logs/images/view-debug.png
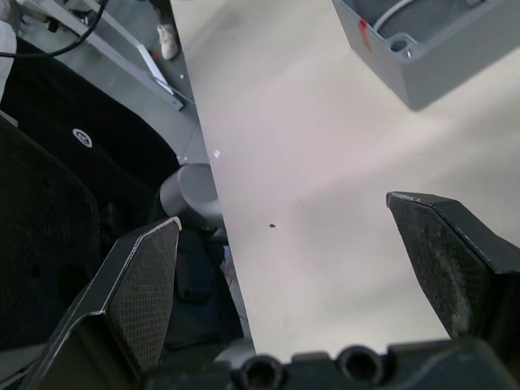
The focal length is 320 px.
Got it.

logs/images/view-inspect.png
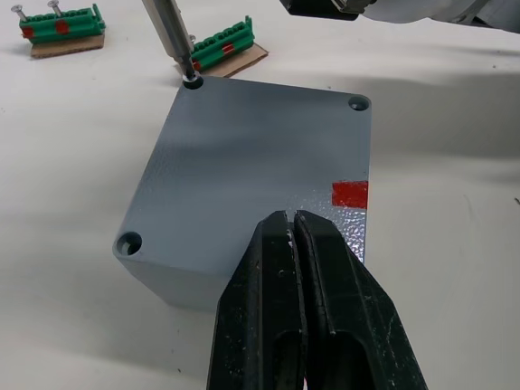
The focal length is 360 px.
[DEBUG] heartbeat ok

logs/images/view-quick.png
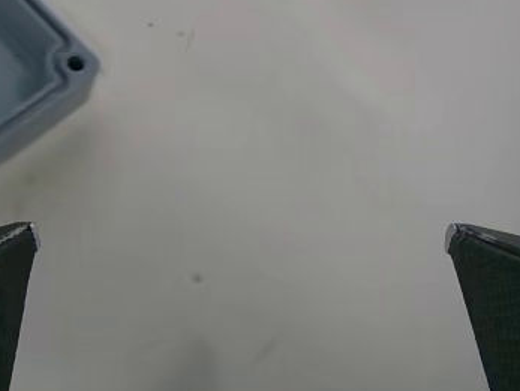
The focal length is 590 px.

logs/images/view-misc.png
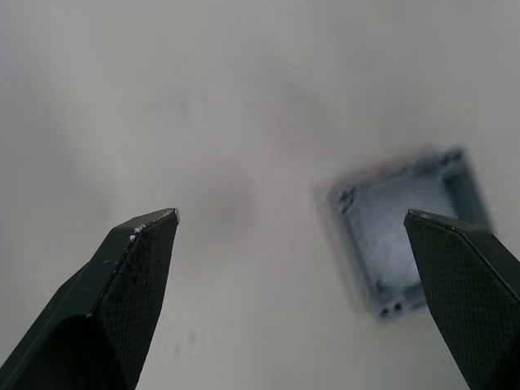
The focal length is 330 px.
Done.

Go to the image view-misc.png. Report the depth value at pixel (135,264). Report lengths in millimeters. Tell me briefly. It's 68 mm away.
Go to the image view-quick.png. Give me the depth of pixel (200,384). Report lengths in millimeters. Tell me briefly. 137 mm from the camera.
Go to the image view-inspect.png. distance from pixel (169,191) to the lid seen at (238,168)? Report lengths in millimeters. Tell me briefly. Just about 22 mm.
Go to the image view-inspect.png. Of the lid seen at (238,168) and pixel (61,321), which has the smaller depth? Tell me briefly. The lid seen at (238,168) is the nearer one.
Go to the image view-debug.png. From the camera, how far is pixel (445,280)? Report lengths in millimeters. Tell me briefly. It's about 74 mm away.
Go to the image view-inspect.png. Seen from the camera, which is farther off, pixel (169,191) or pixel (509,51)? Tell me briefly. Pixel (509,51) is the more distant one.
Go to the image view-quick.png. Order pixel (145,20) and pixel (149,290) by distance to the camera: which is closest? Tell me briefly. Pixel (149,290), it seems.
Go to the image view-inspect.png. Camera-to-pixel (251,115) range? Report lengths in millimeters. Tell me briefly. It's 123 mm away.
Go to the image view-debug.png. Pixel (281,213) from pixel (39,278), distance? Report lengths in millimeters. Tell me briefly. I get 149 mm.
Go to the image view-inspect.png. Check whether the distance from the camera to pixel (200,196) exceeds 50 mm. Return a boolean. true
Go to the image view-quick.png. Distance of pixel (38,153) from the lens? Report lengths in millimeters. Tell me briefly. Depth: 142 mm.
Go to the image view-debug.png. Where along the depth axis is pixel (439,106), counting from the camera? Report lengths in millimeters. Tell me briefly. Somewhere near 173 mm.
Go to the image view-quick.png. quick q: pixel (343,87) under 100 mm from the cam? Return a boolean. false
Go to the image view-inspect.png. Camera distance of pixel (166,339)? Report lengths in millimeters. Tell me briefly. Its depth is about 137 mm.
